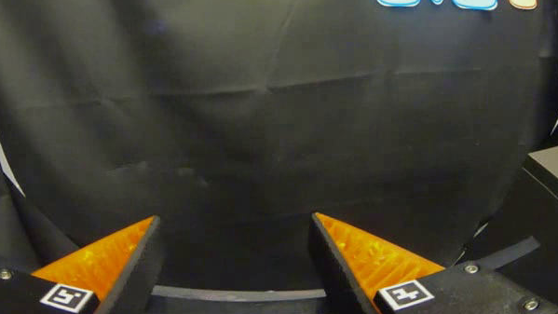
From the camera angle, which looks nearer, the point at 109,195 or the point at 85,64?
the point at 85,64

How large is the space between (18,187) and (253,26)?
663mm

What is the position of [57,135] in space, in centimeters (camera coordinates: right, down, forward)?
(-44.0, -2.7, 49.7)

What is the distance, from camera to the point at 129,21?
0.467 m

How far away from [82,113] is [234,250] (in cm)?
56.0

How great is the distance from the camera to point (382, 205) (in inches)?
33.44

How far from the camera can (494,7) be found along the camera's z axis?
0.575m

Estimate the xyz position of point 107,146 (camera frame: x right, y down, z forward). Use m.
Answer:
(-0.351, -0.011, 0.562)

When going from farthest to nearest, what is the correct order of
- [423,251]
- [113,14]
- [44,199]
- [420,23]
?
[423,251] > [420,23] > [44,199] > [113,14]

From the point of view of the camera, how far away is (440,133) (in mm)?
757

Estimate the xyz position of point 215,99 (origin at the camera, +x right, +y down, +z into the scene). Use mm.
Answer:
(-127, -132, 595)

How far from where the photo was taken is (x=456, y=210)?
92.6cm

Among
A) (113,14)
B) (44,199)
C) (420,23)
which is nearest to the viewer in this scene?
(113,14)

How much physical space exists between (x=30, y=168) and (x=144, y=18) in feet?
1.453

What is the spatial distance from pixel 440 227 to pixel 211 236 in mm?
768

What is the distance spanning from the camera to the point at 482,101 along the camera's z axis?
718mm

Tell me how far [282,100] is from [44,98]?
0.496 meters

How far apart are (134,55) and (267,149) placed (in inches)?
14.41

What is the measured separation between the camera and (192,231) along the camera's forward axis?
741mm

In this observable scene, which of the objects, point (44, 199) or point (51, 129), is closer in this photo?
point (51, 129)

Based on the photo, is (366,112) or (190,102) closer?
(190,102)

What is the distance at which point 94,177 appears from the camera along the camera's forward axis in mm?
575

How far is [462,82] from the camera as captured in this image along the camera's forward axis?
2.255 ft
